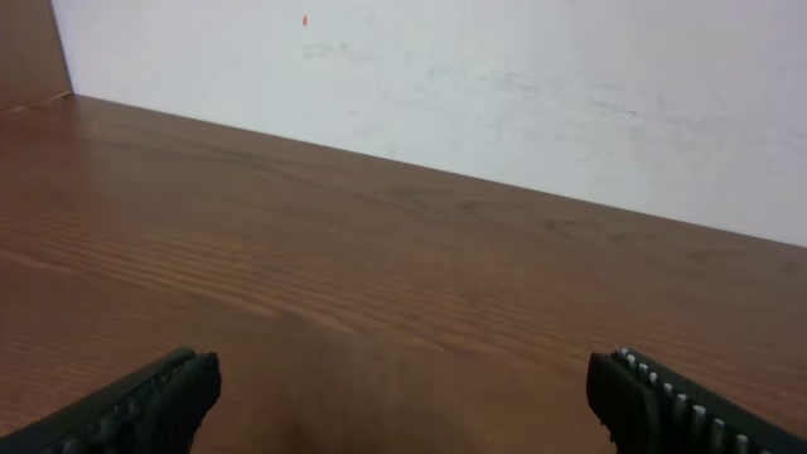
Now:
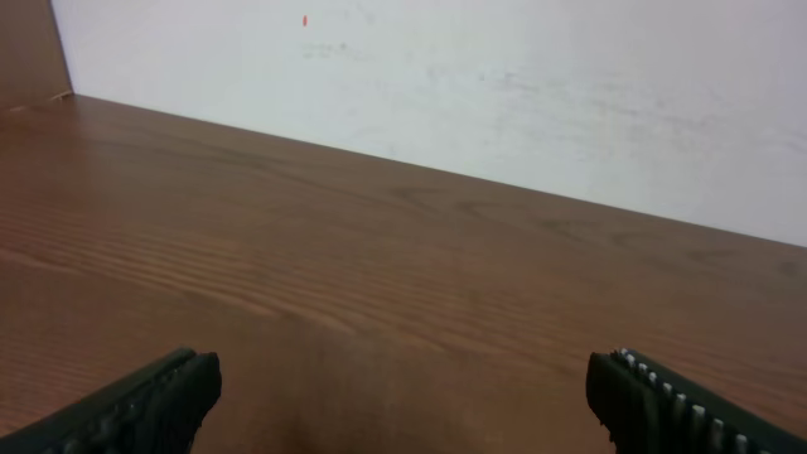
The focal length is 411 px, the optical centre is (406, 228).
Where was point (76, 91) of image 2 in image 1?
[76, 91]
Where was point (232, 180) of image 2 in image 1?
[232, 180]
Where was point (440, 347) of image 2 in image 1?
[441, 347]
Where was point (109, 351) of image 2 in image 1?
[108, 351]
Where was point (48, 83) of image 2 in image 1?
[48, 83]
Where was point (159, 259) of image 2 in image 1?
[159, 258]
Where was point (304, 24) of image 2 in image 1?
[304, 24]
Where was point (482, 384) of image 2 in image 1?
[482, 384]
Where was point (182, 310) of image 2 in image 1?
[182, 310]
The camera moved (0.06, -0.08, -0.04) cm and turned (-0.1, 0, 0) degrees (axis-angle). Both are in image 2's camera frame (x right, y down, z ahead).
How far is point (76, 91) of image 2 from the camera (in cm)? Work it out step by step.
Same point in image 1: (76, 91)
Lens distortion: small
Without the rotation = (76, 91) rotated by (0.1, 0, 0) degrees = (76, 90)
Parallax in y = 90 - 91 = -1 px, too small to triangulate
Estimated depth ≈ 64.9 cm
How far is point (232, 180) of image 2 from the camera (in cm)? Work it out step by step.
Same point in image 1: (232, 180)
Lens distortion: small
Without the rotation = (232, 180) rotated by (0.1, 0, 0) degrees = (232, 179)
Parallax in y = 179 - 180 = -1 px, too small to triangulate
Estimated depth ≈ 50.8 cm
